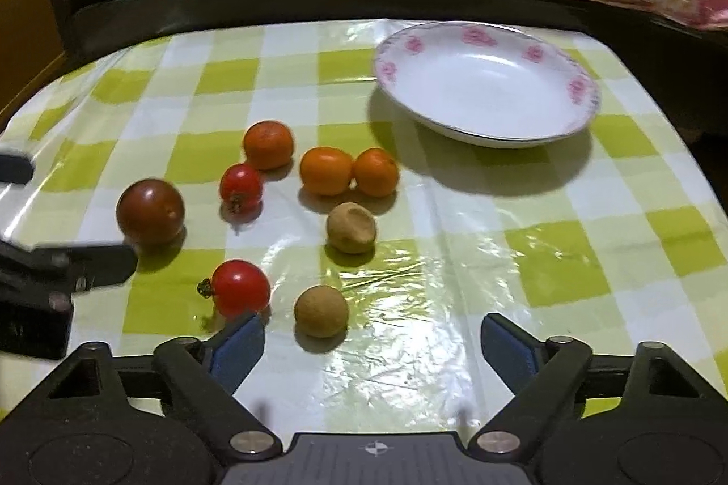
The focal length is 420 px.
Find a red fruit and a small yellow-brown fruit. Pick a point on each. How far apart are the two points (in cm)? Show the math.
Red fruit: at (238, 286), depth ~ 18.8 cm
Small yellow-brown fruit: at (320, 309), depth ~ 19.1 cm
Difference across the image ~ 4.0 cm
Depth difference = 19.1 - 18.8 = 0.3 cm
Distance = sqrt(difference across the image**2 + depth difference**2) = sqrt(4.0**2 + 0.3**2) = 4.0 cm
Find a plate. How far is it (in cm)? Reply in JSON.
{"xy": [481, 84], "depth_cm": 33.7}
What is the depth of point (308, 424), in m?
0.170
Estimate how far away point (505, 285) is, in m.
0.220
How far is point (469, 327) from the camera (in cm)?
20.4
